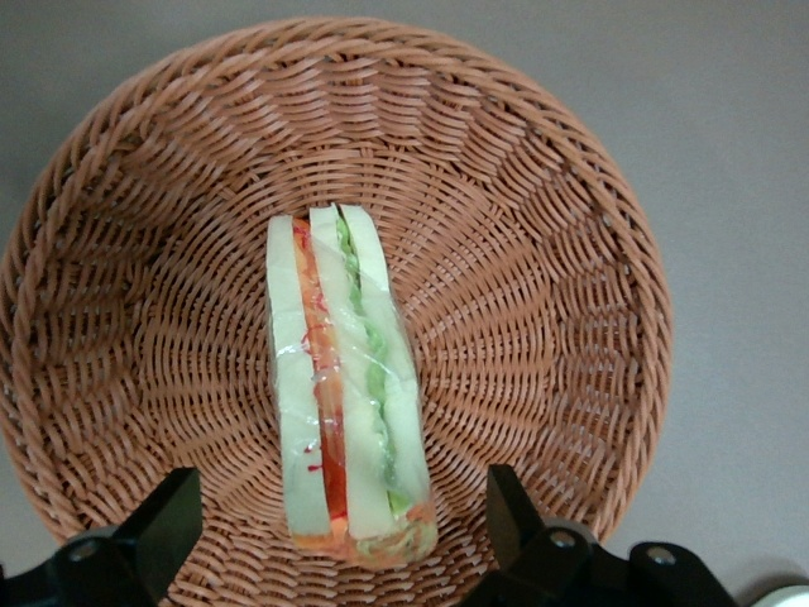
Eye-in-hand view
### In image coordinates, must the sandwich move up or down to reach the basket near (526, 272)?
up

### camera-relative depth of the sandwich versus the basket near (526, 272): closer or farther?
closer

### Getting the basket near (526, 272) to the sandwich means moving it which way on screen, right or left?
left

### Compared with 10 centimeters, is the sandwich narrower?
yes

